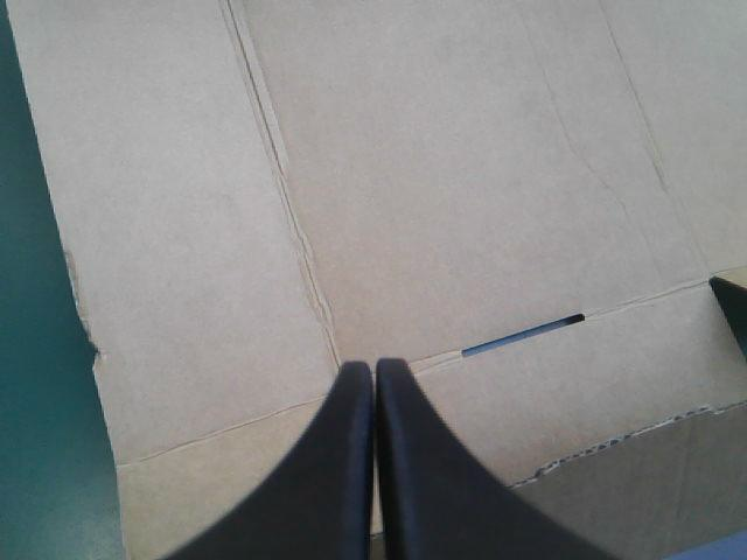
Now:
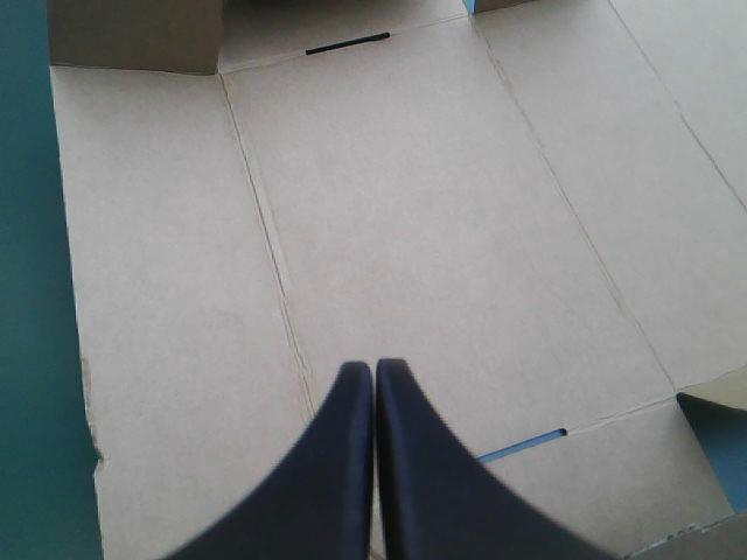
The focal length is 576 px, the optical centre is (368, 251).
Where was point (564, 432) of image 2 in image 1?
[582, 317]
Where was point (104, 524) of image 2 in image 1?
[106, 413]
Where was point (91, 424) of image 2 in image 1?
[83, 319]
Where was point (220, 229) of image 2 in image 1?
[203, 97]
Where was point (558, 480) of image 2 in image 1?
[575, 366]
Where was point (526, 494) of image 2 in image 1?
[541, 380]
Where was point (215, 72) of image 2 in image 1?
out of view
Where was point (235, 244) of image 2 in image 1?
[221, 115]
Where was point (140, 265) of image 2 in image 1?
[117, 141]
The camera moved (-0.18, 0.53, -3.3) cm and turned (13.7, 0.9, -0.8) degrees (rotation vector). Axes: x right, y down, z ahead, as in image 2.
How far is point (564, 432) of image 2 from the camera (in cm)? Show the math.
Match in image 1: (582, 317)
Lens distortion: small
Without the rotation = (582, 317) rotated by (-13.7, -0.9, 0.8) degrees = (582, 466)
Parallax in y = 466 - 432 = 34 px
Pixels from centre = 466 - 251 = 215 px
Depth = (focal length * move down - pixels from centre * move ahead) / parallax = (576 * 0.53 - 215 * (-3.3)) / 34 = (305.28 - (-709.5)) / 34 = 1014.78 / 34 = 29.8 cm
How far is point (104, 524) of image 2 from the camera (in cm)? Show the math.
Match in image 1: (106, 413)
Lens distortion: small
Without the rotation = (106, 413) rotated by (-13.7, -0.9, 0.8) degrees = (63, 573)
Parallax in y = 573 - 524 = 49 px
Pixels from centre = 573 - 251 = 322 px
Depth = (focal length * move down - pixels from centre * move ahead) / parallax = (576 * 0.53 - 322 * (-3.3)) / 49 = (305.28 - (-1062.6)) / 49 = 1367.88 / 49 = 27.9 cm
